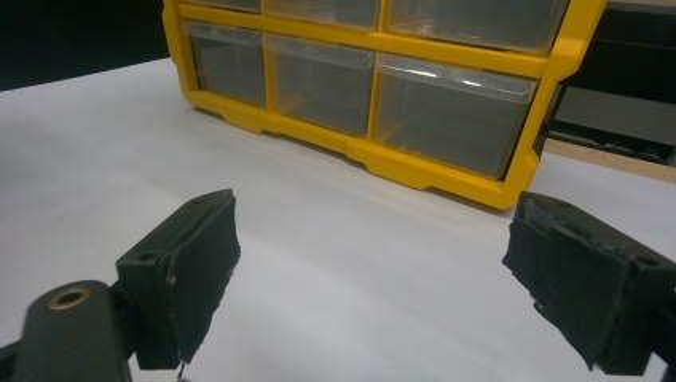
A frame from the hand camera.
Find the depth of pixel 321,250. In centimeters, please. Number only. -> 24
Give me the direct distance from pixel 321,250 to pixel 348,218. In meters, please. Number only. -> 0.04
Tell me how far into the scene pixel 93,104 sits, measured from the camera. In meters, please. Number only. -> 0.44
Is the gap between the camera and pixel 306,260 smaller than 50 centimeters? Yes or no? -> yes
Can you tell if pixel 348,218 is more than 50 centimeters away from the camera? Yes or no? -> no
